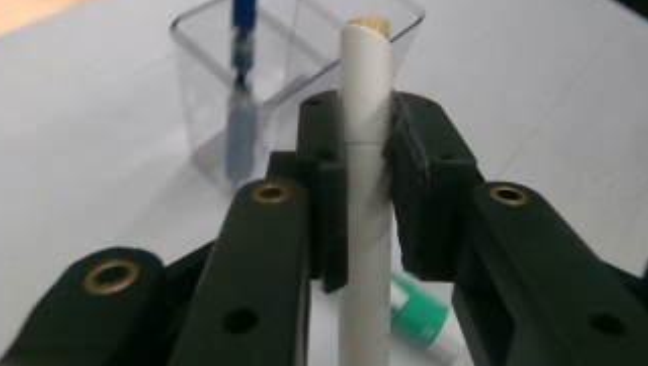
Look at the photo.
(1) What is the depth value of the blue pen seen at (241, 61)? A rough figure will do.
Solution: 0.21 m.
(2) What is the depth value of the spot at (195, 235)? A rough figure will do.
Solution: 0.25 m.
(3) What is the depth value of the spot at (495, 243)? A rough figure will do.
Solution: 0.07 m.
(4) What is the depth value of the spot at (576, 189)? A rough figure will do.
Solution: 0.31 m.
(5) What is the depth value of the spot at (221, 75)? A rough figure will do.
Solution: 0.18 m.
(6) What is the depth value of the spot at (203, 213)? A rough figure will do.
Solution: 0.25 m.
